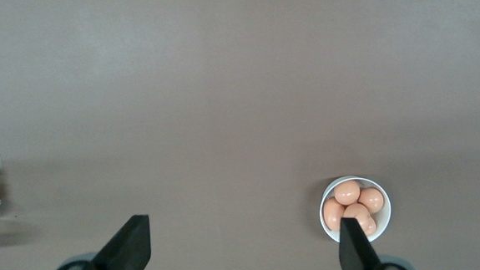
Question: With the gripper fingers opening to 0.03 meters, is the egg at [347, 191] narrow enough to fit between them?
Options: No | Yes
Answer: No

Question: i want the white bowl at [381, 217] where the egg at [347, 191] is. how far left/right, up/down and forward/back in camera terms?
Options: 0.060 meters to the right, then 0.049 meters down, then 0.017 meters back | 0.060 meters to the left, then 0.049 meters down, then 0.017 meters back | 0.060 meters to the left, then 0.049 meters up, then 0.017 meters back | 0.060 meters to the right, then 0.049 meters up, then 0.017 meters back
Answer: 0.060 meters to the left, then 0.049 meters up, then 0.017 meters back

